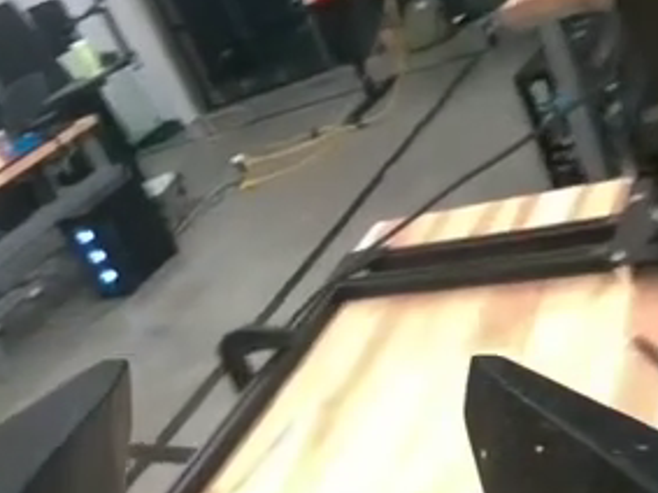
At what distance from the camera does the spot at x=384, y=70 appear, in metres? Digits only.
5.227
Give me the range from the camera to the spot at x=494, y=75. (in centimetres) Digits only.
456.7
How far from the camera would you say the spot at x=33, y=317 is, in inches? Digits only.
163.8
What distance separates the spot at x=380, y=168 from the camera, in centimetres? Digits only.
398.4
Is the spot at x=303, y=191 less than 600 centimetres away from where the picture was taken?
yes
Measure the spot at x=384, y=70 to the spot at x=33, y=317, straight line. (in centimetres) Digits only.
282.0
